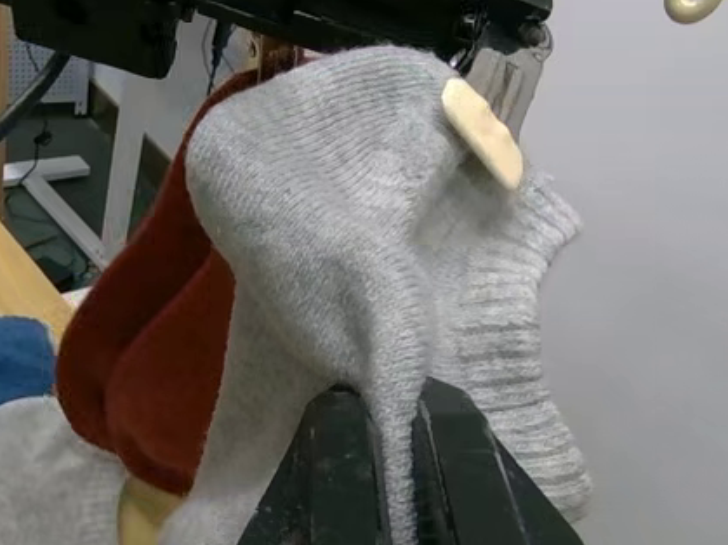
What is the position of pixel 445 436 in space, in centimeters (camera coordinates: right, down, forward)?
(0.9, 1.9, 7.7)

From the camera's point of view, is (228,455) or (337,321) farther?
(228,455)

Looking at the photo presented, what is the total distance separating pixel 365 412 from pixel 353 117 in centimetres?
5.1

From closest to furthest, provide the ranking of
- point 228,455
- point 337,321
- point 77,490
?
point 337,321 < point 228,455 < point 77,490

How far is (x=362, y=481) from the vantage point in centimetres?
7.0

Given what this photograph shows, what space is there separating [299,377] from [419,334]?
1.01 inches

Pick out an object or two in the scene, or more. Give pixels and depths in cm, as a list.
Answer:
- light grey sock (357, 259): 9.4 cm

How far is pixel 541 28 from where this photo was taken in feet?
0.466

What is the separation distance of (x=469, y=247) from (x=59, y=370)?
19.6 cm

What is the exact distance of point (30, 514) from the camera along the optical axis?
0.257 m

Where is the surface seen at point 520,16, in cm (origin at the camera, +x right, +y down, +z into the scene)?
(3.0, -5.0, 13.8)

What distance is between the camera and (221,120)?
4.00 inches

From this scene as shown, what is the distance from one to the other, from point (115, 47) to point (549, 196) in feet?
0.283

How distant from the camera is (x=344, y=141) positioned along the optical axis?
0.357 feet

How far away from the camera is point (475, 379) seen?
4.14 inches

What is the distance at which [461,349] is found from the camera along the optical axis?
10.7 centimetres

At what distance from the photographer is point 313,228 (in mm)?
97

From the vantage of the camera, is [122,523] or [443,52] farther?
[122,523]
